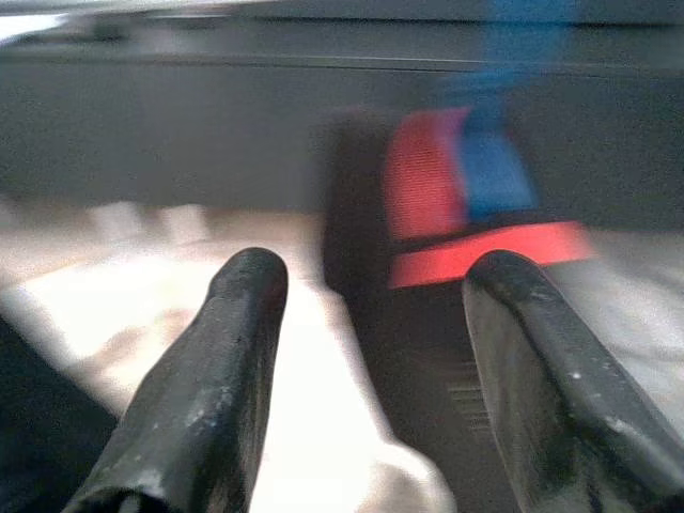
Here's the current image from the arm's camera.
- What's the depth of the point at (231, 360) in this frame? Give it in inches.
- 2.4 inches.
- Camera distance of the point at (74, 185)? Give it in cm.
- 91.2 centimeters.
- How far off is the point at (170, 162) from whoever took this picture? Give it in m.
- 0.859 meters.
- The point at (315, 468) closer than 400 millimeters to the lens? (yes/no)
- No.
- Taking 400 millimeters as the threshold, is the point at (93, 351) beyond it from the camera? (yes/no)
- Yes.
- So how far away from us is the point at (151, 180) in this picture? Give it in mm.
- 886 millimeters.
